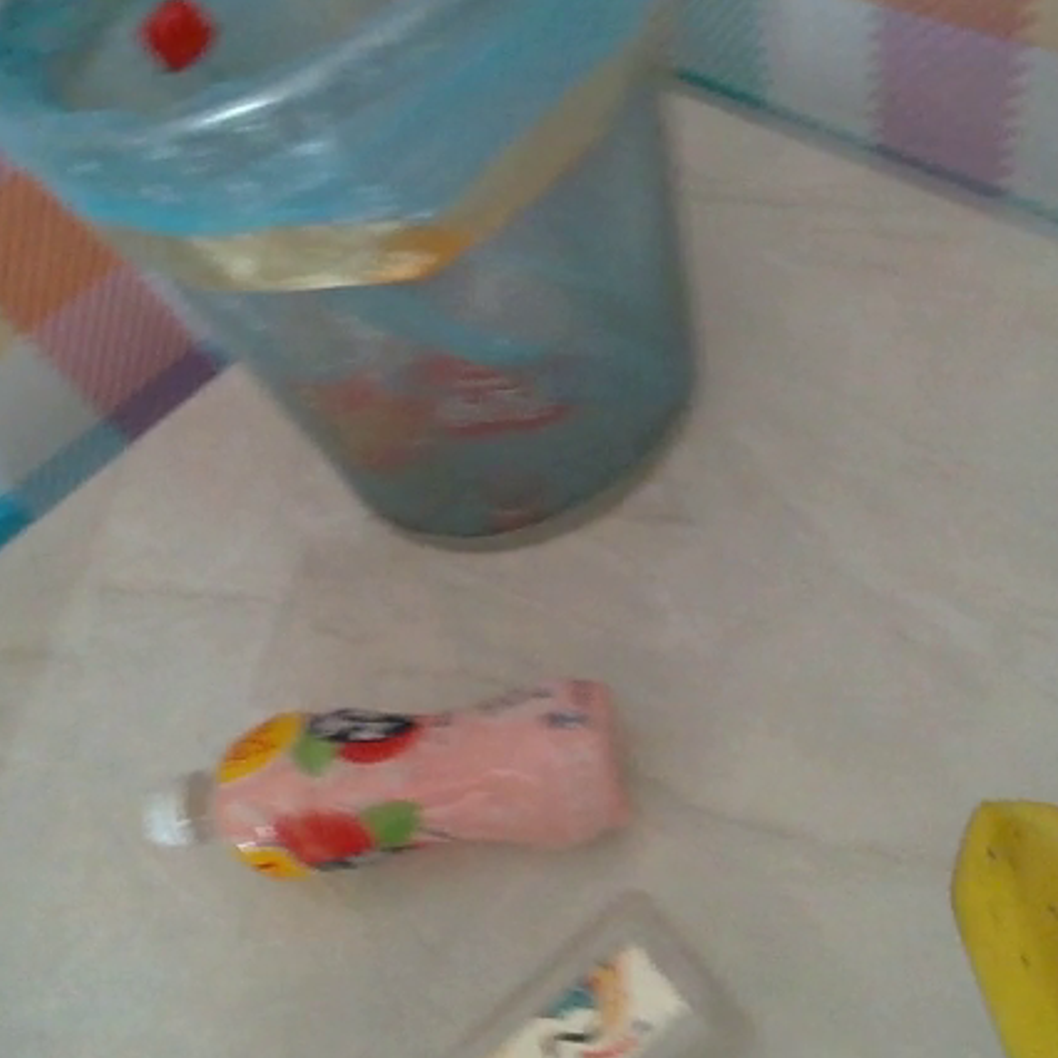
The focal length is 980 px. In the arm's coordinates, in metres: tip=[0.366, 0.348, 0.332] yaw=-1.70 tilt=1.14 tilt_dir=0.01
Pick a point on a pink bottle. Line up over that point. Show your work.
Pink bottle: pixel (415, 783)
Going straight down, the gripper lands: below the picture
Gap right in the picture: about -0.102 m
Gap up in the picture: about 0.116 m
Picture right, in the arm's axes = (cos(yaw), sin(yaw)) = (cos(-1.70), sin(-1.70)) = (-0.129, -0.992)
Picture up, in the arm's axes = (-sin(yaw), cos(yaw)) = (0.992, -0.129)
Move = gap right * picture right + gap up * picture up = -0.102 * (-0.129, -0.992) + 0.116 * (0.992, -0.129) = (0.128, 0.086) m
Target = tip + move = (0.366, 0.348) + (0.128, 0.086) = (0.494, 0.434) m
Distance to move = sqrt(0.128^2 + 0.086^2) = 0.154 m
Already lined up (within 0.02 m)? 0.154 >= 0.02, so no
